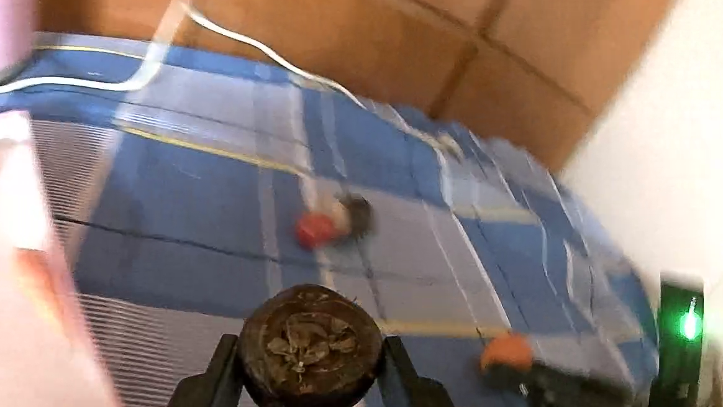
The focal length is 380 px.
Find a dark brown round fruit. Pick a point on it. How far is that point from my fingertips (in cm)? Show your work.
Where the fingertips would meet: pixel (308, 343), depth: about 13.1 cm
Dark brown round fruit: pixel (310, 348), depth: about 10.4 cm
Ahead = object depth - fingertip depth = 10.4 - 13.1 = -2.7 cm
Right of the fingertips: about 0.1 cm
Down from the fingertips: about -0.6 cm
Straight-line distance = sqrt(ahead^2 + right^2 + down^2) = sqrt((-2.7)^2 + 0.1^2 + (-0.6)^2) = 2.8 cm
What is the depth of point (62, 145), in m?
0.243
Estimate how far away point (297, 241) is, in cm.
27.8
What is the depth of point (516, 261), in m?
0.385
